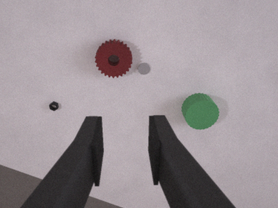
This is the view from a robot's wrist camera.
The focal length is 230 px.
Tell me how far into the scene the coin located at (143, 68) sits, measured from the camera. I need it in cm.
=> The depth is 34.9 centimeters.
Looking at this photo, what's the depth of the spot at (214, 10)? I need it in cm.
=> It's roughly 31.9 centimeters from the lens.
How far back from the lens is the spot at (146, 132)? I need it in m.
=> About 0.405 meters from the camera.
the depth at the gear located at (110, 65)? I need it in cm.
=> The gear located at (110, 65) sits about 32.7 centimeters away.
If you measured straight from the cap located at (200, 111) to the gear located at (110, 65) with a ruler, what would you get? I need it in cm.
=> It comes to 15.3 centimeters.
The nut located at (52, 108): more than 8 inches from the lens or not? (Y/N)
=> Y
